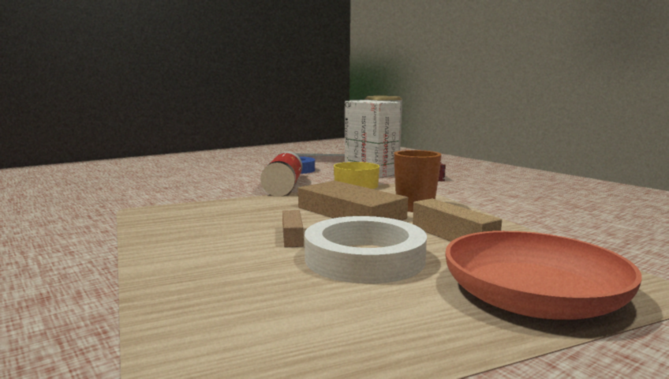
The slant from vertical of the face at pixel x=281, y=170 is 0 deg.
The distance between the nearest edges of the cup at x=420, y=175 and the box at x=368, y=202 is 0.8in.
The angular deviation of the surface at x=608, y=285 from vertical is 53 deg.
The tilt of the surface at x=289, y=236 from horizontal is 90 deg.
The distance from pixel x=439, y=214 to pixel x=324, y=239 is 5.5in.
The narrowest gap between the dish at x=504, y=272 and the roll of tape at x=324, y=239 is 0.8in.
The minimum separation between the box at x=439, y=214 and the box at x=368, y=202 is 0.9in.
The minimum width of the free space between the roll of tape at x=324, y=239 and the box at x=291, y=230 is 0.4in.
